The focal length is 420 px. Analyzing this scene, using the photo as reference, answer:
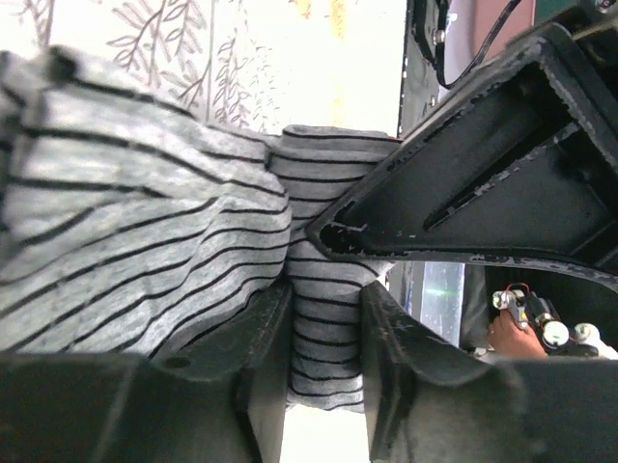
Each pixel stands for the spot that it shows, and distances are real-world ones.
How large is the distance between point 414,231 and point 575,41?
62mm

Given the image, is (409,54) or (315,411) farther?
(409,54)

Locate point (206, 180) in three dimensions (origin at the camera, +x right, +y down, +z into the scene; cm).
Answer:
(-2.4, -1.2, 9.9)

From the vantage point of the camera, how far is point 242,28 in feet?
0.432

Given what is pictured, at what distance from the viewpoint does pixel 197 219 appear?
0.099m

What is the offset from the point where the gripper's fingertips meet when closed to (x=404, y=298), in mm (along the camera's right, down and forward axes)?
(74, 37, 201)

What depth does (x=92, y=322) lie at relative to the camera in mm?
81

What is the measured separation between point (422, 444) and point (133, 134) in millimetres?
72

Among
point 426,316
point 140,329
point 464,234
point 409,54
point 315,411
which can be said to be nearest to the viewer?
point 140,329

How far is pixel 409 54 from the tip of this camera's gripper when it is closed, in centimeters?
23.3

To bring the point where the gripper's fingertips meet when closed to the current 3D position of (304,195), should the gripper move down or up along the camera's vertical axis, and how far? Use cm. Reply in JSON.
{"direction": "up", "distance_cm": 3.1}

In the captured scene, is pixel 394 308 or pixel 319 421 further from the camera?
pixel 319 421

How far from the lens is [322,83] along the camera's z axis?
7.26 inches

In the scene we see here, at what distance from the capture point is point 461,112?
106mm

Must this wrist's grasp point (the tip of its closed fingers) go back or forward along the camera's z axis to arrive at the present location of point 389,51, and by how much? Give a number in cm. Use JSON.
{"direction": "forward", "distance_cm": 12.1}

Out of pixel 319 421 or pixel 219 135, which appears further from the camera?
pixel 319 421

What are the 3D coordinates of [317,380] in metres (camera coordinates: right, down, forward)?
(0.003, 0.047, 0.129)

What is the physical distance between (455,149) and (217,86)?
0.071 meters

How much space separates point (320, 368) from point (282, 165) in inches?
2.51

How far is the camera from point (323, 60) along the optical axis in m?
0.184

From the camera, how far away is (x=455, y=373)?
0.064 metres

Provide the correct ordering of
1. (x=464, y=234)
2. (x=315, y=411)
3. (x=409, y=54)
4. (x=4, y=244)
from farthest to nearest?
(x=409, y=54) → (x=315, y=411) → (x=464, y=234) → (x=4, y=244)

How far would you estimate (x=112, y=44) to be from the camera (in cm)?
9.2

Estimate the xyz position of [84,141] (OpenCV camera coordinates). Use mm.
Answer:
(-38, -15, 72)

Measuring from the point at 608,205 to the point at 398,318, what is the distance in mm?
70

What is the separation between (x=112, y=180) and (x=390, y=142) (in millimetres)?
78

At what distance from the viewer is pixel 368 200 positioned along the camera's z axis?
0.122 meters
